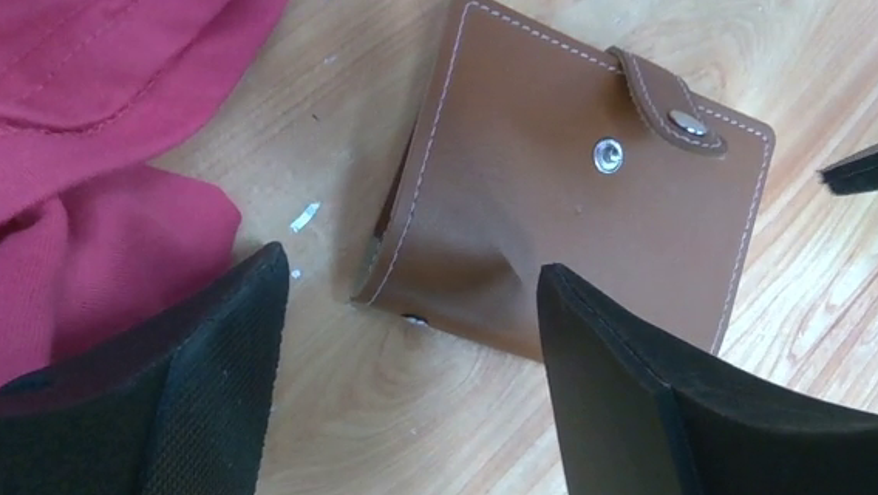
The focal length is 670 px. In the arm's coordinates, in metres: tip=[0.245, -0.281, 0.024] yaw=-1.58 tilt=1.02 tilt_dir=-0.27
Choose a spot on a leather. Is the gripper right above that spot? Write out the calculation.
Leather: pixel (506, 204)
Where the gripper would land: (411, 272)
Offset right in the image: about 0.024 m
Offset up in the image: about 0.015 m
Image right, in the arm's axes = (cos(yaw), sin(yaw)) = (cos(-1.58), sin(-1.58)) = (-0.009, -1.000)
Image up, in the arm's axes = (-sin(yaw), cos(yaw)) = (1.000, -0.009)
Move = offset right * image right + offset up * image up = 0.024 * (-0.009, -1.000) + 0.015 * (1.000, -0.009) = (0.015, -0.024) m
New position = tip + move = (0.245, -0.281) + (0.015, -0.024) = (0.260, -0.305) m
Length of the move = sqrt(0.015^2 + (-0.024)^2) = 0.028 m
Lined up (within 0.02 m)? 0.028 >= 0.02, so no
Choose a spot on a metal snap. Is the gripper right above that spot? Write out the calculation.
Metal snap: pixel (609, 155)
Where the gripper would land: (411, 272)
Offset right in the image: about 0.052 m
Offset up in the image: about 0.029 m
Image right, in the arm's axes = (cos(yaw), sin(yaw)) = (cos(-1.58), sin(-1.58)) = (-0.009, -1.000)
Image up, in the arm's axes = (-sin(yaw), cos(yaw)) = (1.000, -0.009)
Move = offset right * image right + offset up * image up = 0.052 * (-0.009, -1.000) + 0.029 * (1.000, -0.009) = (0.029, -0.052) m
New position = tip + move = (0.245, -0.281) + (0.029, -0.052) = (0.274, -0.333) m
Length of the move = sqrt(0.029^2 + (-0.052)^2) = 0.060 m
Lined up (within 0.02 m)? 0.060 >= 0.02, so no
